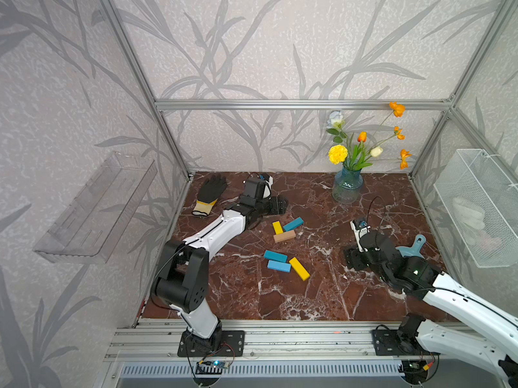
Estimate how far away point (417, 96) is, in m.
0.961
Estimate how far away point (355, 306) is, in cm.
82.6
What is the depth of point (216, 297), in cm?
84.8
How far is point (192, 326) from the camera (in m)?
0.583
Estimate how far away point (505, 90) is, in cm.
75.3
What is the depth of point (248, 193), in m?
0.710
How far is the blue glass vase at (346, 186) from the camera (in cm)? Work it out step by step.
Physical size ≈ 11.2 cm
Edges: (334, 183), (359, 189)
Size in pixels = √((359 - 334)² + (189 - 183)²) = 26 px
Focal length ≈ 240 px
Distance from the camera = focal length × physical size / size in pixels = 240 × 11.2 / 26 = 103.4 cm
